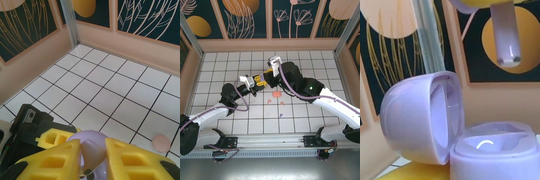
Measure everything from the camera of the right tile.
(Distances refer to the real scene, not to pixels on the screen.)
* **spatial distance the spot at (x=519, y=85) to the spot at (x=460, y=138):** 746mm
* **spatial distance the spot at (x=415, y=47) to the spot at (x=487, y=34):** 213mm
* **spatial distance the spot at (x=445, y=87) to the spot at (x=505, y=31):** 23mm
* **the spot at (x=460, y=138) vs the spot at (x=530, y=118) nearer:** the spot at (x=460, y=138)
